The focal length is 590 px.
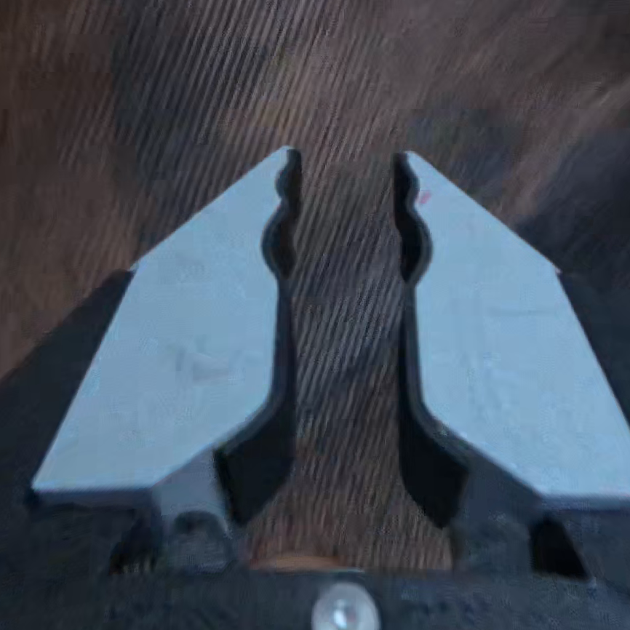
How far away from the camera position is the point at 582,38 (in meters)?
0.451

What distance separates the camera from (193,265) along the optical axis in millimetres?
97

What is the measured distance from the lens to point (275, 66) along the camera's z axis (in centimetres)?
40.1

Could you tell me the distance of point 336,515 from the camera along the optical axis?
1.517 ft

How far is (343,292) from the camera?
437 millimetres

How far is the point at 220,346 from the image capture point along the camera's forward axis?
0.084 m

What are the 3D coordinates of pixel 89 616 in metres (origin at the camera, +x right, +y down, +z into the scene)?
(-0.019, 0.024, 0.057)

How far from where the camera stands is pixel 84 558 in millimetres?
65

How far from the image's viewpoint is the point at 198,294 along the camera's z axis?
0.092 meters

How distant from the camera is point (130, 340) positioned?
0.281ft
